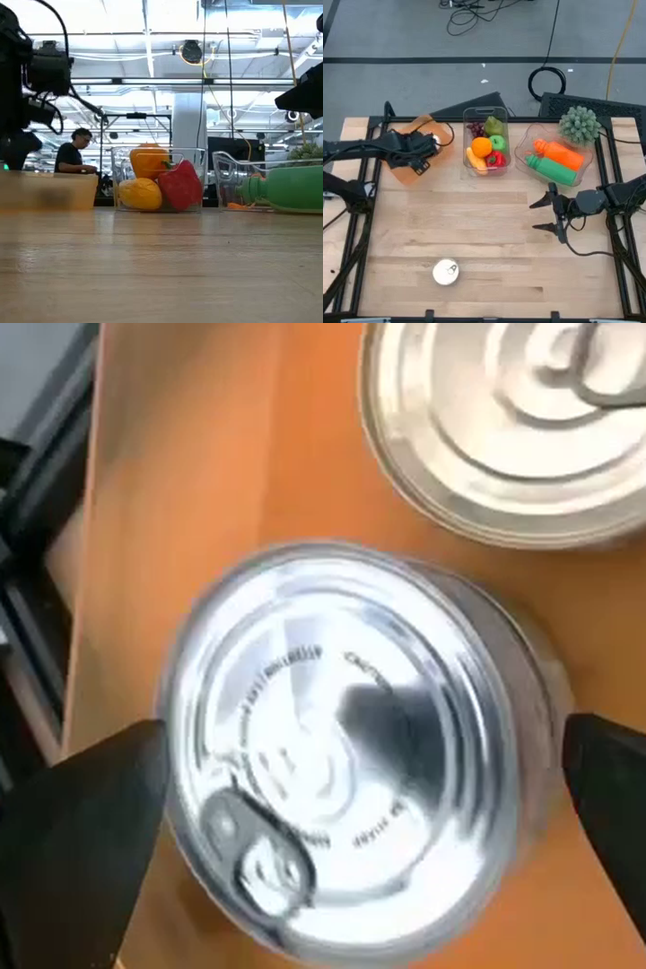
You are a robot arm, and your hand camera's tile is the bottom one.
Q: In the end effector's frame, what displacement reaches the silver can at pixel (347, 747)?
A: 0.2 cm to the left, 0.5 cm down, 0.5 cm forward
